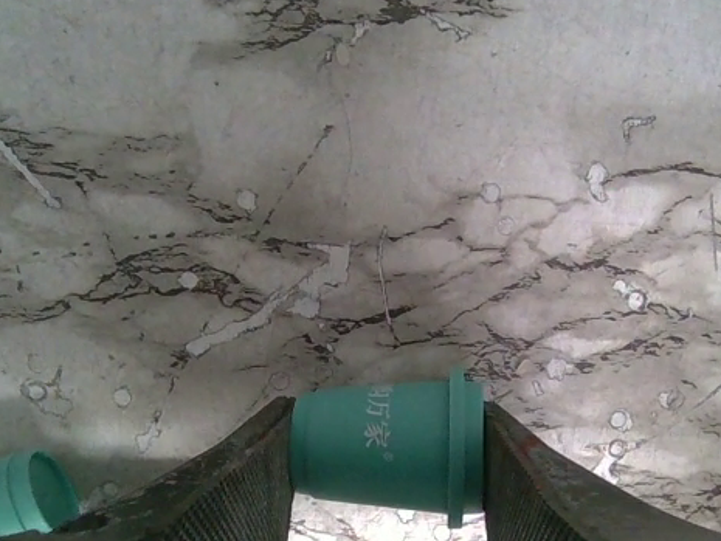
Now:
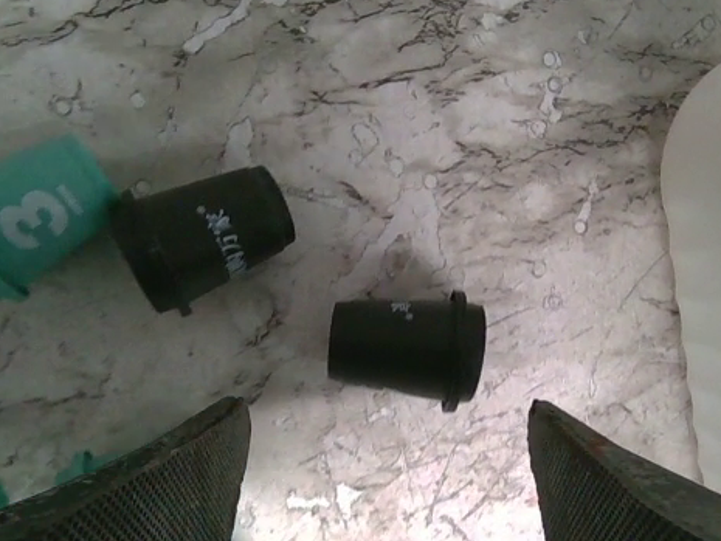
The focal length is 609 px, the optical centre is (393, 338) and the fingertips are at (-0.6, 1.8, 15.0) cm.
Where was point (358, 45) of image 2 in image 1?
[392, 374]
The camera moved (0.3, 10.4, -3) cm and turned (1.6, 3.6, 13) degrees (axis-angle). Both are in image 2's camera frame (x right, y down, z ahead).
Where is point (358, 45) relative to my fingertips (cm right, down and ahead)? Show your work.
In image 1: (392, 374)
Lens distortion: small
With the camera's turn undone = (392, 374) rotated by (-1.6, -3.6, -13) degrees = (364, 395)
Disparity in y = 395 - 45 = 350 px
Pixels from centre = 395 - 338 = 57 px
Depth = (focal length × move down - pixels from centre × move ahead) / disparity = (609 × 10.4 - 57 × (-3)) / 350 = (6333.6 - (-171)) / 350 = 6504.6 / 350 = 18.6 cm
Right of the camera = (x - centre x) × depth / focal length = (358 - 393) × 18.6 / 609 = -1.1 cm
Down from the camera = (y - centre y) × depth / focal length = (45 - 338) × 18.6 / 609 = -8.9 cm
From the fingertips = (right, down, depth) - fingertips = (-1.1, -8.9, 18.6) - (-0.6, 1.8, 15.0) = (-0.5, -10.7, 3.6) cm
Between the fingers? no
